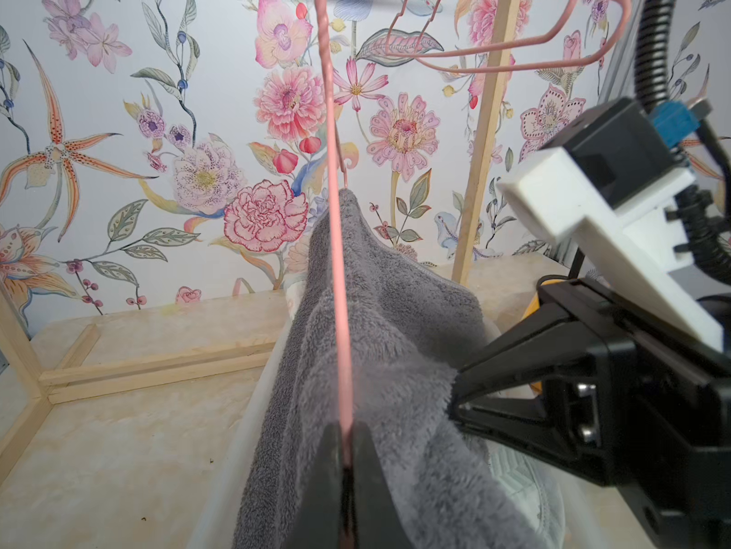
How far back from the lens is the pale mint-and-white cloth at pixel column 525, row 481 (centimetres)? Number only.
24.7
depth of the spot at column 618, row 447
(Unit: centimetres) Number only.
13.3
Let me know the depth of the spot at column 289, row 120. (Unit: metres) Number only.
0.516
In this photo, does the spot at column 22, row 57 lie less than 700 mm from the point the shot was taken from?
Yes
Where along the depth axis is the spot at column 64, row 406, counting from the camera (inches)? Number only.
15.0
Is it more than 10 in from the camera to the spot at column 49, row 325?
Yes
